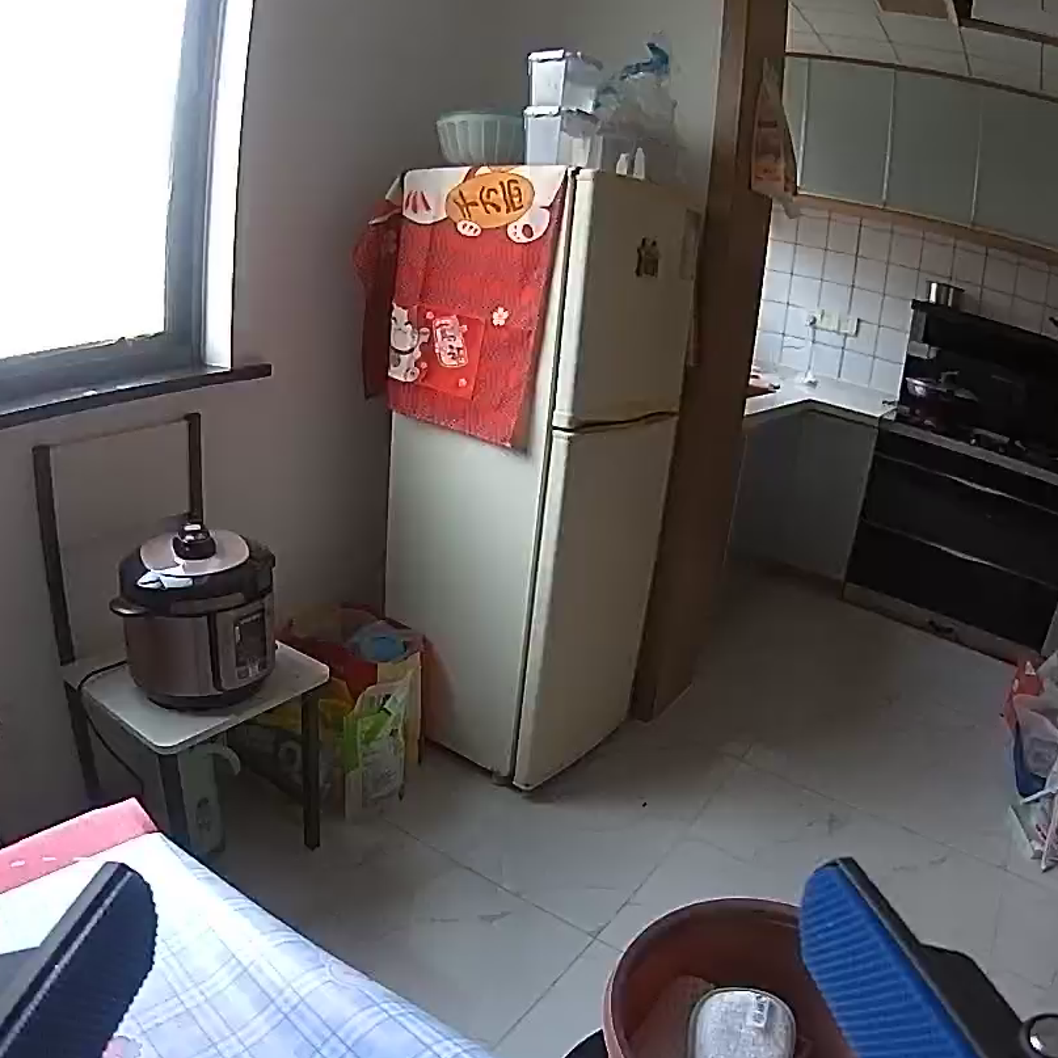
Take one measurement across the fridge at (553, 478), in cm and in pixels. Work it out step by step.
Physical span ≈ 64.0 cm
Opposite edges: (391, 452), (665, 496)
Span in pixels = √((665 − 391)² + (496 − 452)²) = 278 px
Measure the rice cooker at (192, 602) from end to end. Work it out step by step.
Physical span ≈ 32.5 cm
Opposite edges: (191, 708), (194, 517)
Span in pixels = √((194 − 191)² + (708 − 517)²) = 191 px
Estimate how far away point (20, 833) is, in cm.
147.5
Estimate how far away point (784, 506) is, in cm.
321.5
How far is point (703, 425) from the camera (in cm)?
189.2
